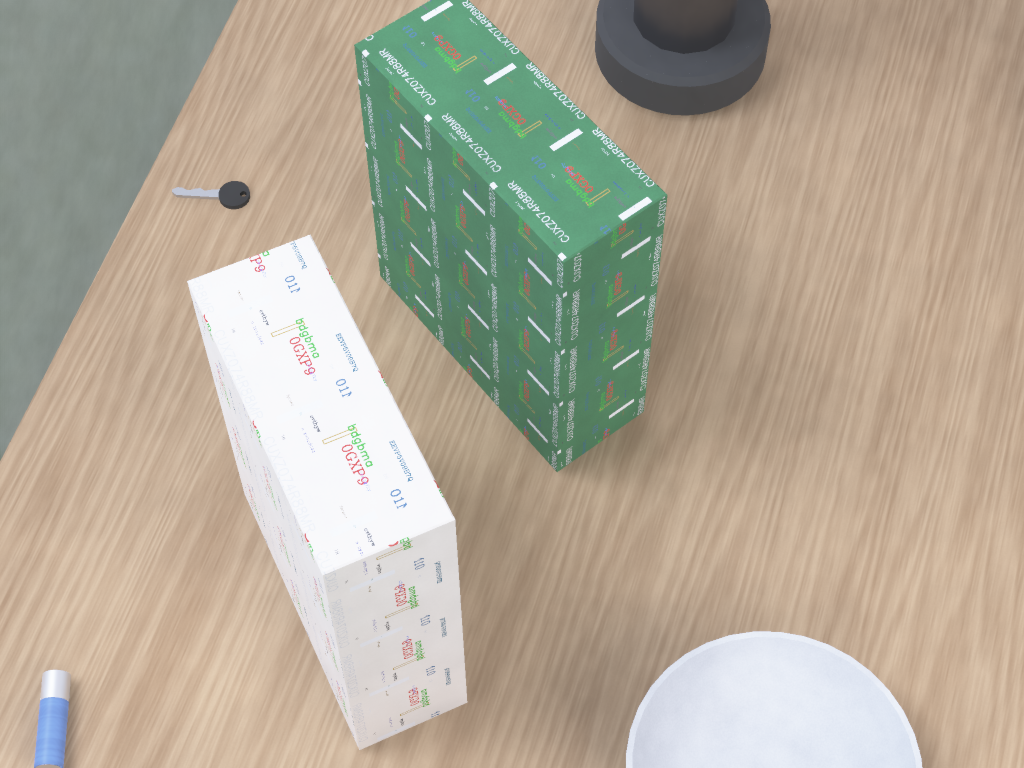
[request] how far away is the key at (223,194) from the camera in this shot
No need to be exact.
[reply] Estimated at 113 centimetres.
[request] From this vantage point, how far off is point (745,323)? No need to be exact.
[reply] Depth: 109 centimetres.
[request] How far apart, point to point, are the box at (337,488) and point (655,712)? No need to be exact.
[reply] It's about 23 centimetres.
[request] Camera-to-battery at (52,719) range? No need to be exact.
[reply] Close to 95 centimetres.
